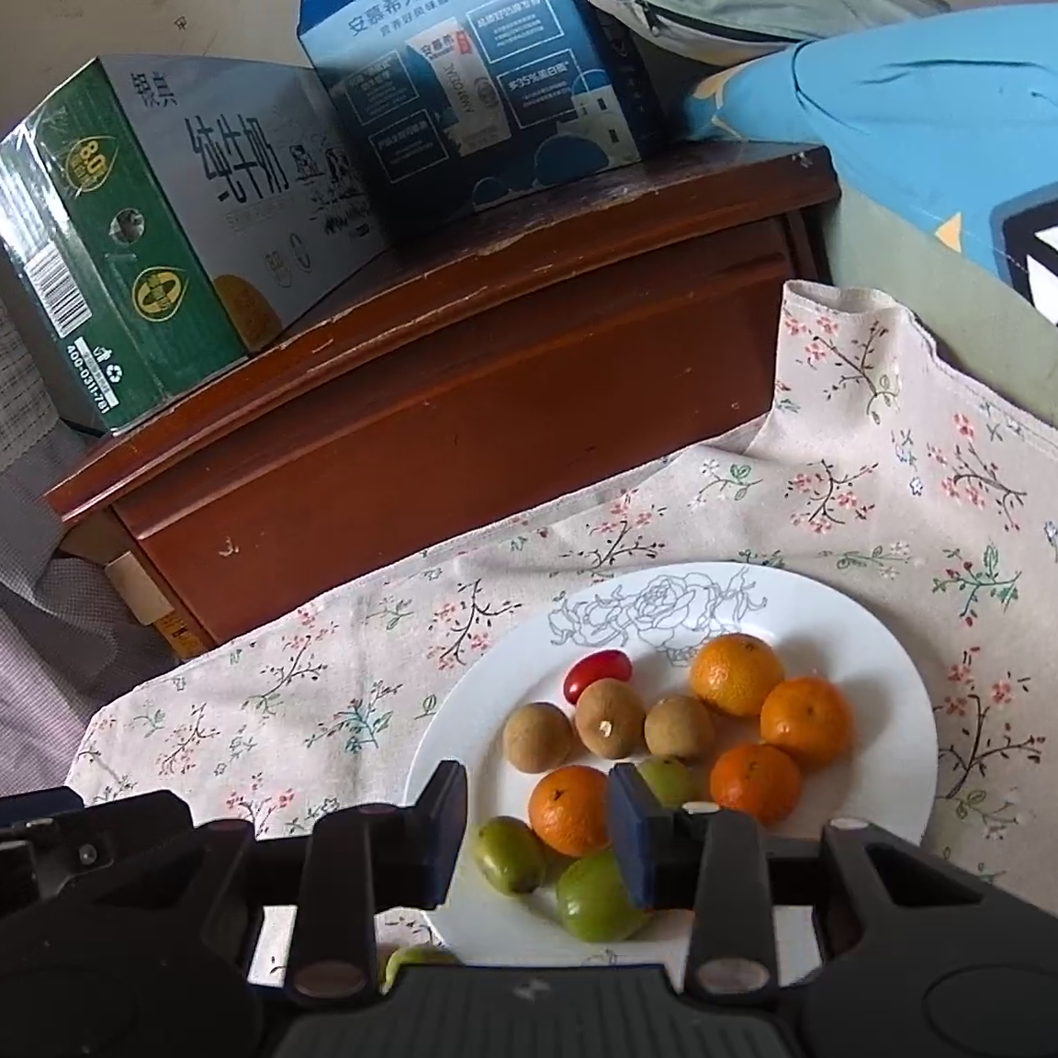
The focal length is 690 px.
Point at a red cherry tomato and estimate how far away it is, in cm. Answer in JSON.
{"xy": [608, 665], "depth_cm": 27.5}
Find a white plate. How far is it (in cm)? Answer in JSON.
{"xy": [658, 615], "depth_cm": 30.2}
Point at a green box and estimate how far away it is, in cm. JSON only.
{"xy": [174, 208], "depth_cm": 26.0}
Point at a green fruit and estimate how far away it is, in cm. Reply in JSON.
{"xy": [597, 909], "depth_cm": 19.2}
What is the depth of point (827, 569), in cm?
28.1
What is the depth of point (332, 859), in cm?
8.0
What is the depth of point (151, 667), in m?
0.612
